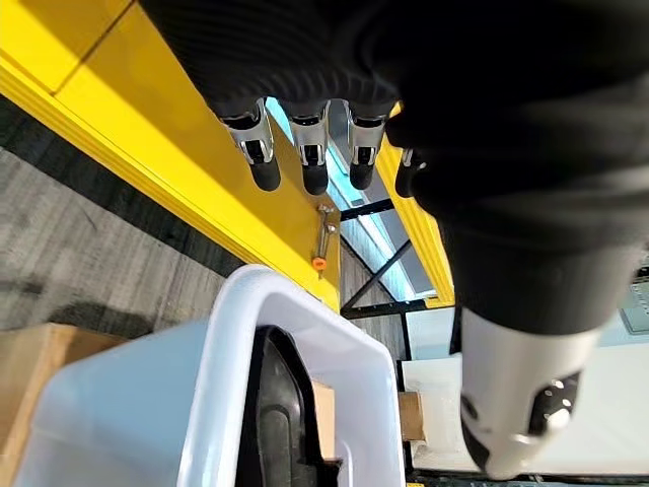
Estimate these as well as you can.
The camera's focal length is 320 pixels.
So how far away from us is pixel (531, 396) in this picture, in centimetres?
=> 6.7 centimetres
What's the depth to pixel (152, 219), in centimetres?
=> 67.6 centimetres
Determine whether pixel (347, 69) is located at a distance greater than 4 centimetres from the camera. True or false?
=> true
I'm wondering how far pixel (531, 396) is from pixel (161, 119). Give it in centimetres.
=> 61.5 centimetres
